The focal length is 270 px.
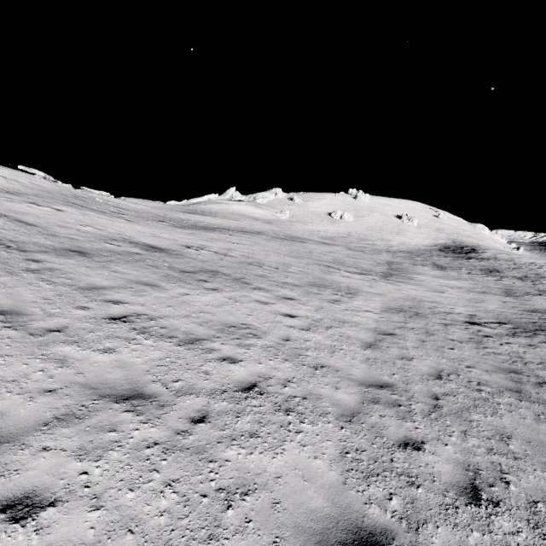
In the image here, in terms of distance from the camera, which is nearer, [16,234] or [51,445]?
[51,445]

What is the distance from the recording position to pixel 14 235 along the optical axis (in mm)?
11609

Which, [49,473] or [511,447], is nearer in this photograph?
[49,473]

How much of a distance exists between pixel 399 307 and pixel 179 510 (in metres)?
14.2

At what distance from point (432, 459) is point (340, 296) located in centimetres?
1002

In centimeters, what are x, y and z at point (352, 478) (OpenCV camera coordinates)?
(124, 320, 425)

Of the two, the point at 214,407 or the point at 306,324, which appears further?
the point at 306,324

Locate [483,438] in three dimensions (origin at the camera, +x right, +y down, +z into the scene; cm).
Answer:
(437, 345, 567)

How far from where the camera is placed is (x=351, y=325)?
35.8 feet

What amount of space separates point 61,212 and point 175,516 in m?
21.4

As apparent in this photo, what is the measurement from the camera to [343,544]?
10.9ft

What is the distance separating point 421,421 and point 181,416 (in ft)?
16.3

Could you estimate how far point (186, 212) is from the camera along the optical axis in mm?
50156

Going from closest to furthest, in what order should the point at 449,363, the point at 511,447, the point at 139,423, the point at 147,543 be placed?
the point at 147,543, the point at 139,423, the point at 511,447, the point at 449,363

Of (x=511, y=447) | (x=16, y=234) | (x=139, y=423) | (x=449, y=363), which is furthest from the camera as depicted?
(x=16, y=234)

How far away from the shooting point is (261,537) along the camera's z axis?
10.6 feet

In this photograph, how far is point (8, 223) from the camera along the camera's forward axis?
1312cm

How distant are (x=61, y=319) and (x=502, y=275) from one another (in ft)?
143

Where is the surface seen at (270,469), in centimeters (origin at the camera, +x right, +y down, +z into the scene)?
(-4, 295, 410)

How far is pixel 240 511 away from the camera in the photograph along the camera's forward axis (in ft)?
11.3

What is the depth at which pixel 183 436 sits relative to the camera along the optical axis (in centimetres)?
434

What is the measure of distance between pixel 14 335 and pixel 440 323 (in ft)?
51.2

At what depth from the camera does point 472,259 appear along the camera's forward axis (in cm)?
4862
